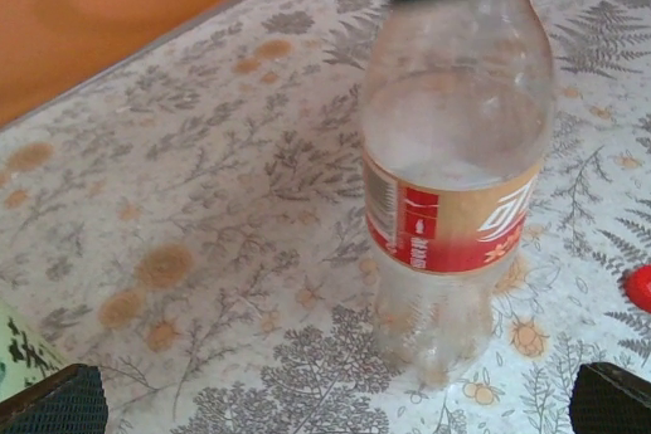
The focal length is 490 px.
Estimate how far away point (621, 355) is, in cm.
27.2
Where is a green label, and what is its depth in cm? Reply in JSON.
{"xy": [20, 360], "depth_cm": 19.0}
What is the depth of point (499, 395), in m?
0.263
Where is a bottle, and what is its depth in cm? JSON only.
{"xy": [457, 94], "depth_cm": 14.0}
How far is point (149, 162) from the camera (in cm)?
41.9
